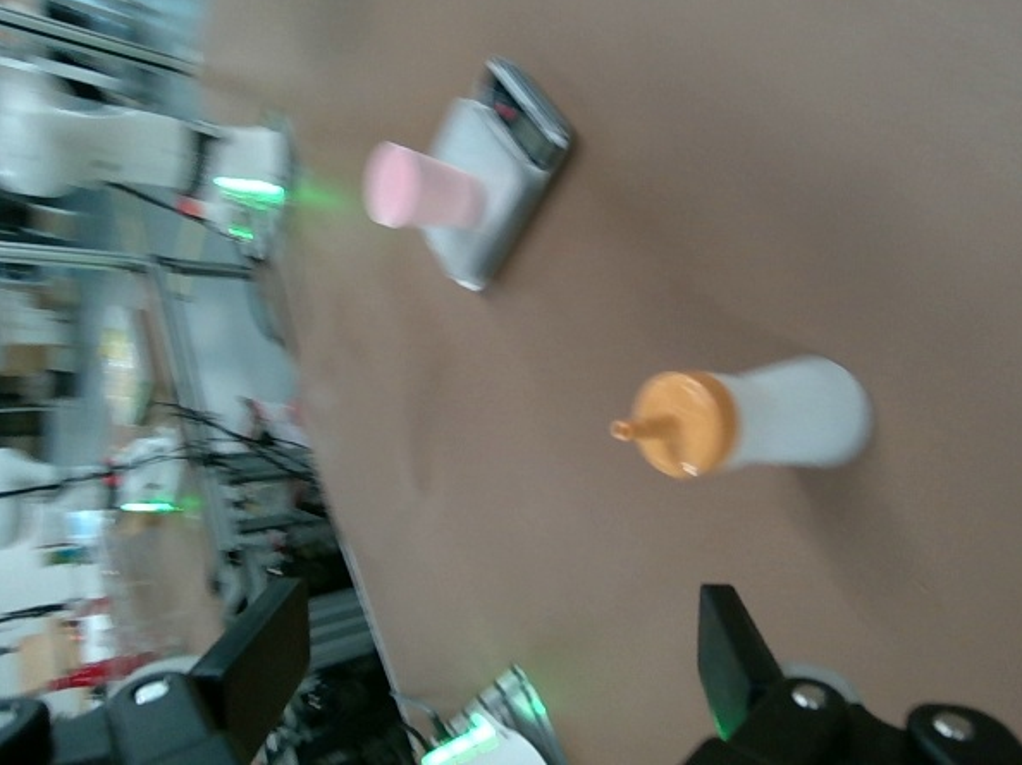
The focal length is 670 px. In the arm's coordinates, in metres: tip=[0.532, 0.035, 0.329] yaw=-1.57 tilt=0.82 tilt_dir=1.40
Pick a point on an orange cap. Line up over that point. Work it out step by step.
Orange cap: pixel (683, 422)
Spot straight below the gripper: (938, 453)
Gap right in the image ≈ -0.070 m
Gap up in the image ≈ 0.027 m
Image right, in the arm's axes = (cos(yaw), sin(yaw)) = (cos(-1.57), sin(-1.57)) = (0.001, -1.000)
Image up, in the arm's axes = (-sin(yaw), cos(yaw)) = (1.000, 0.001)
Move = gap right · image right + gap up · image up = -0.070 · (0.001, -1.000) + 0.027 · (1.000, 0.001) = (0.027, 0.070) m
Goal = tip + move = (0.532, 0.035) + (0.027, 0.070) = (0.559, 0.105) m
Length of the move = √(0.027² + 0.070²) = 0.075 m
Lined up already (within 0.02 m)? 0.075 ≥ 0.02, so no
